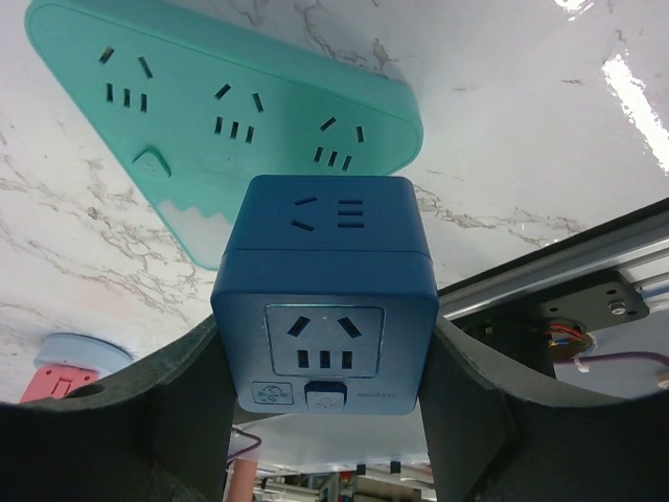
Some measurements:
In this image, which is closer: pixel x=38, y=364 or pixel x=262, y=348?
Closer: pixel x=262, y=348
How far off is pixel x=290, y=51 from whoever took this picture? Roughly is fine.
Around 16 cm.
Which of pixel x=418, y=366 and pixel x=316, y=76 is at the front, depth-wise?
Going with pixel x=418, y=366.
